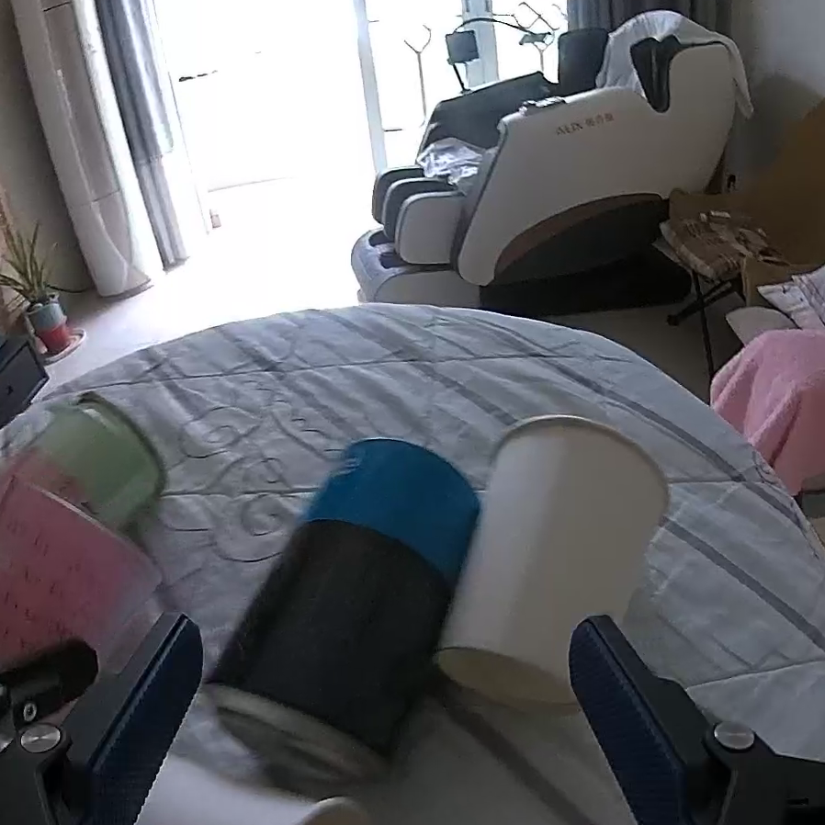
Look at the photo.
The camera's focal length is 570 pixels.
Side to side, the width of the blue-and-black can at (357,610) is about 6.0cm.
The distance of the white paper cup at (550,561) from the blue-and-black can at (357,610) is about 6.1cm.
